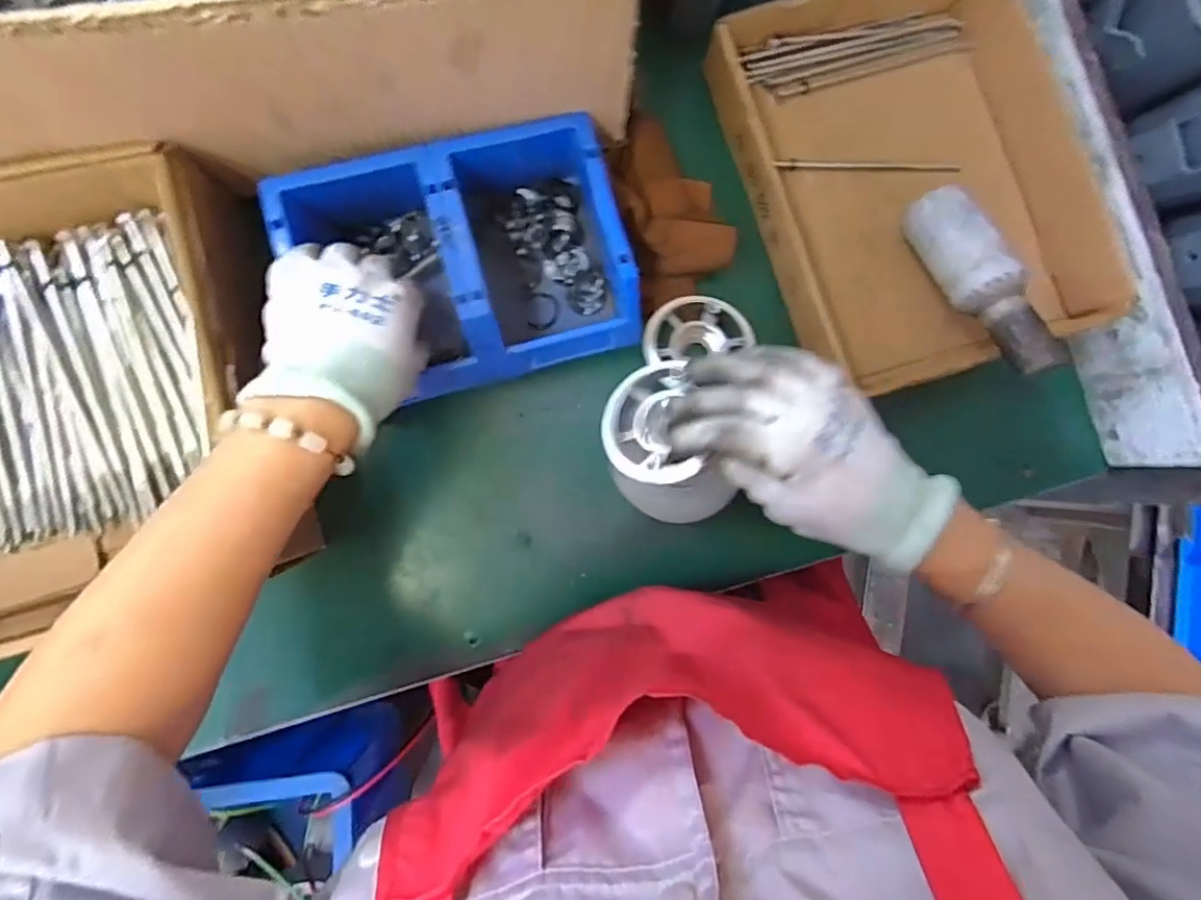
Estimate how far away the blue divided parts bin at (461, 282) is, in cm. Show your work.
Endpoints: (275, 253), (607, 168)
Real size ≈ 24.0 cm
Size in pixels = √((607 - 275)² + (253 - 168)²) = 343 px
Focal length ≈ 610 px
Depth = focal length · real size / size in pixels = 610 · 24.0 / 343 = 42.7 cm
